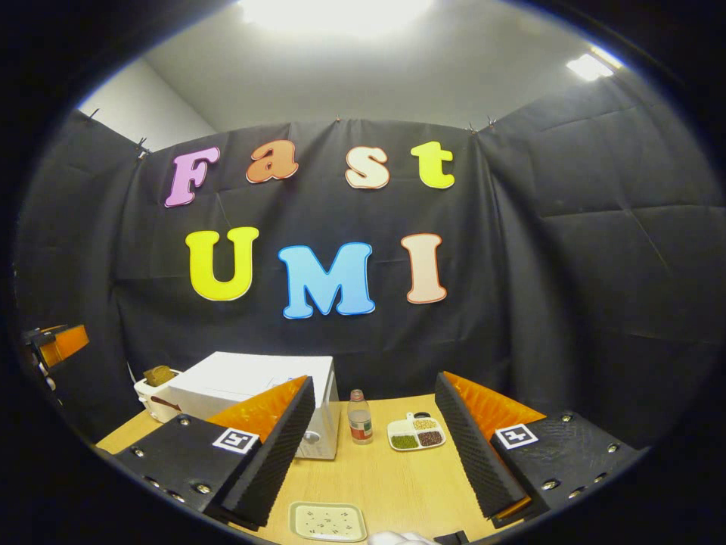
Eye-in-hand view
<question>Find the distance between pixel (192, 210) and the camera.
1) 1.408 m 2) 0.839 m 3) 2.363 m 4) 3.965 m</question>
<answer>2)</answer>
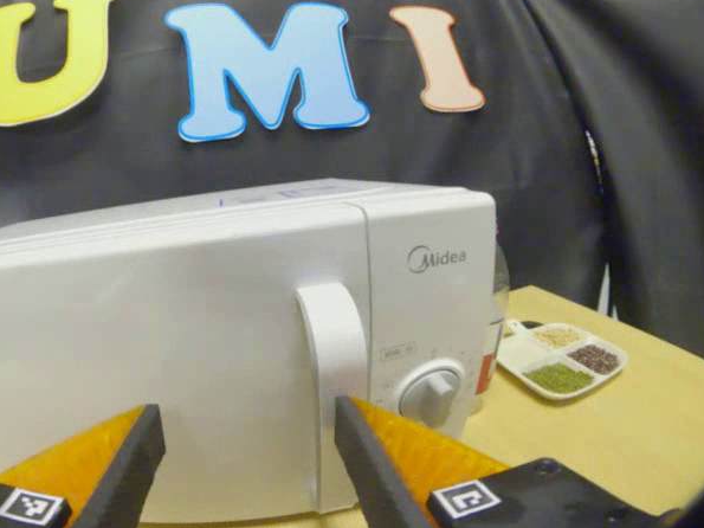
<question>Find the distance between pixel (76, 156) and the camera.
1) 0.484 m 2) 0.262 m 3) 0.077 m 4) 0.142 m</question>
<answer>1)</answer>
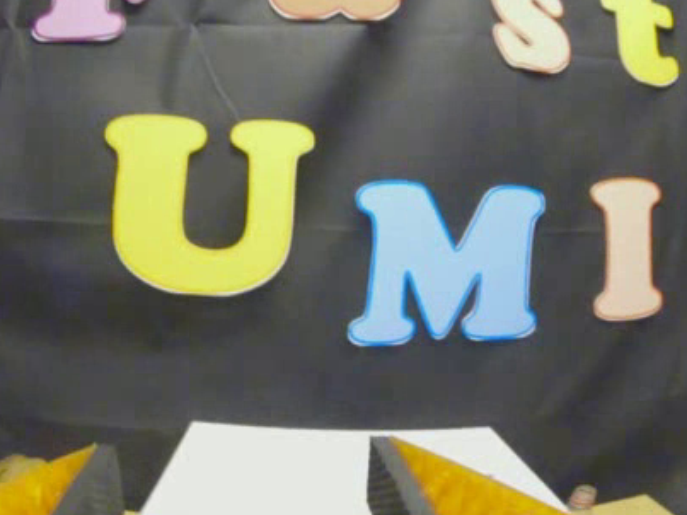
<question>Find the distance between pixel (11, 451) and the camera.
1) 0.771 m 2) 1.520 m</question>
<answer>1)</answer>
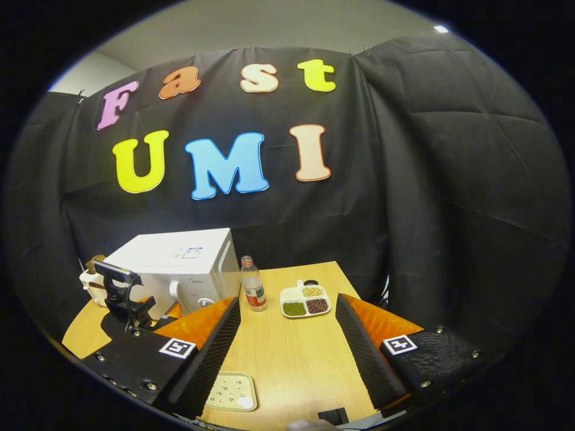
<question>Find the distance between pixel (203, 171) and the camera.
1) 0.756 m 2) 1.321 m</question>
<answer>1)</answer>
